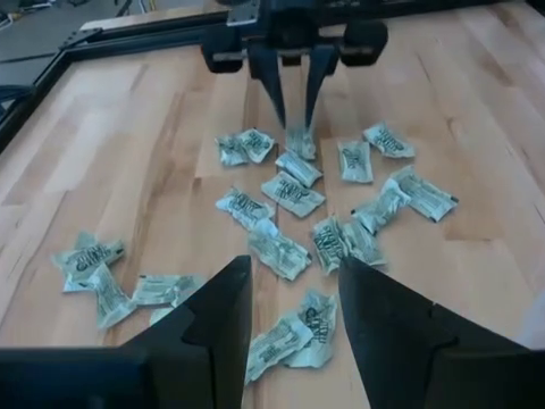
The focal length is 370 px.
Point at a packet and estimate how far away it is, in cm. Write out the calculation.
Location: (296, 330)
Edge pixels: (261, 334), (281, 361)
Apparent size = sqrt((281 - 261)^2 + (361 - 334)^2) = 34 px
Real size ≈ 2.1 cm
Distance from the camera = focal length * real size / apparent size = 370 * 2.1 / 34 = 22.9 cm
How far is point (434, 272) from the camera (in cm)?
27.0
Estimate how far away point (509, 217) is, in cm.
29.1
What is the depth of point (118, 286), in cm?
29.6
